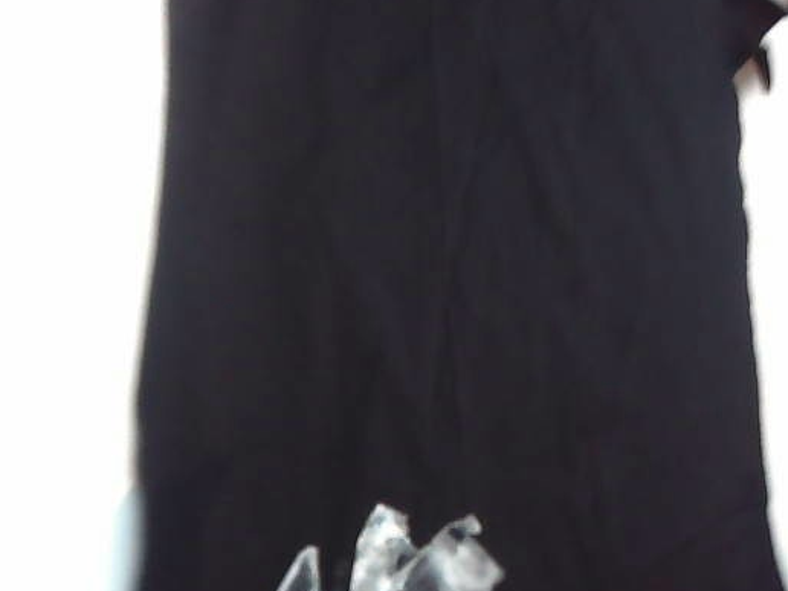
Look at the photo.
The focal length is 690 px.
I want to know the distance between the gripper fingertips and the point at (x=457, y=293). -> 18.0 cm.
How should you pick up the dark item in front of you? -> Pinch an edge and lift gently
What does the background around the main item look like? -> A plain, bright white surface
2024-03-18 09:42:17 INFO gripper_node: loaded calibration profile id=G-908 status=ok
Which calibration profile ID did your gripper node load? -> G-908
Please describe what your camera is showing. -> A large piece of dark, slightly wrinkled fabric fills most of the view against a bright white background, with shiny, clear-looking gripper tips at the bottom edge.
